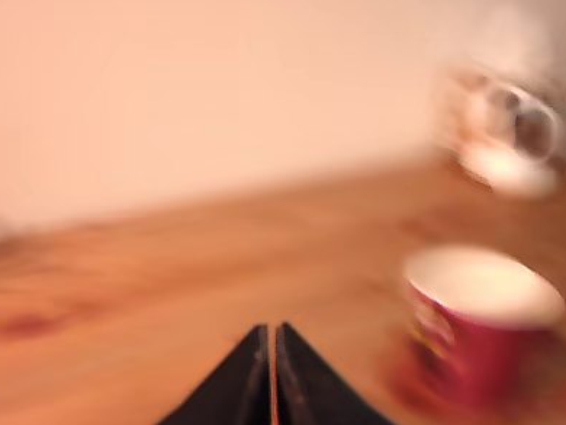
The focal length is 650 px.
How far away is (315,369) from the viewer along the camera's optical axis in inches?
4.20

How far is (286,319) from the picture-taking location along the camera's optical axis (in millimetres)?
558

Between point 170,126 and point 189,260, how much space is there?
0.196 metres

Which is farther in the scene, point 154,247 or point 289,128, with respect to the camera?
point 289,128

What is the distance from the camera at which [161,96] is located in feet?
2.484

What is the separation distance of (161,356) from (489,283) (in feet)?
0.832

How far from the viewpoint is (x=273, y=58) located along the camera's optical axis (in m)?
0.800

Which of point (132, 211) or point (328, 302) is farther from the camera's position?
point (132, 211)

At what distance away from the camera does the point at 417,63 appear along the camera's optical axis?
89.0 centimetres

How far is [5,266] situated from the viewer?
0.652 metres

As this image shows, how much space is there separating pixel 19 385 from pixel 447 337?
30.9 centimetres

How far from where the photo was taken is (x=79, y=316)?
1.847ft

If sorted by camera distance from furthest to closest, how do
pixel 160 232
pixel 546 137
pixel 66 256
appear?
pixel 546 137, pixel 160 232, pixel 66 256

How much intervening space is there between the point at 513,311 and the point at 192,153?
450mm

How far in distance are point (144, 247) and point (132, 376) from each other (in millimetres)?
219

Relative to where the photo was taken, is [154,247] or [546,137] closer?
[154,247]

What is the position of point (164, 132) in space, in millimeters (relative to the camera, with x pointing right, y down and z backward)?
(-142, -96, -776)

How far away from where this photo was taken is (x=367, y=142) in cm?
90.9

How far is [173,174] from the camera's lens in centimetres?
80.2

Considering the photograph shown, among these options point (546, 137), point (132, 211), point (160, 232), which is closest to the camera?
point (160, 232)

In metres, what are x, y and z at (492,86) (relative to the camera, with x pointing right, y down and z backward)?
(0.262, -0.158, -0.837)

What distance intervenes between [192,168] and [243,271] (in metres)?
0.220

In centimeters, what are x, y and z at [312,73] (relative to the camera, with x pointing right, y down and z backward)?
(3.8, -17.7, -83.2)
